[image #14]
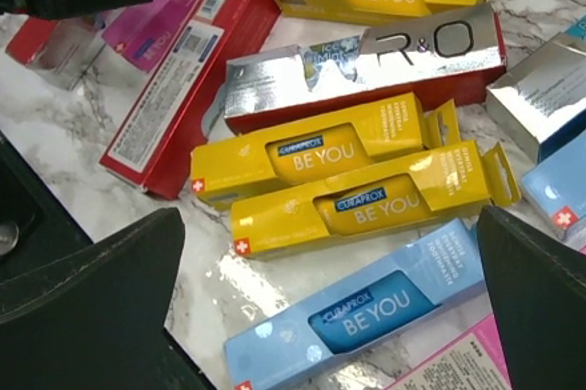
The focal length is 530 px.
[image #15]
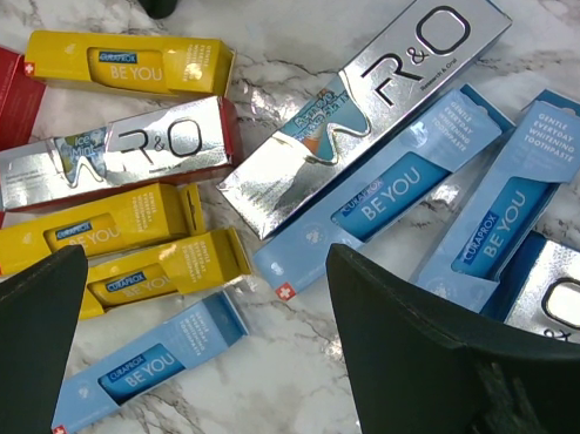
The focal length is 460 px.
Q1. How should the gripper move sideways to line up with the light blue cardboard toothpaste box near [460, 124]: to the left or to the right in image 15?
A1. Right

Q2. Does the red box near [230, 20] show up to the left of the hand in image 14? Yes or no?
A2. Yes

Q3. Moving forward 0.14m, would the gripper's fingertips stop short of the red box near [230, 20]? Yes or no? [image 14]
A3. Yes

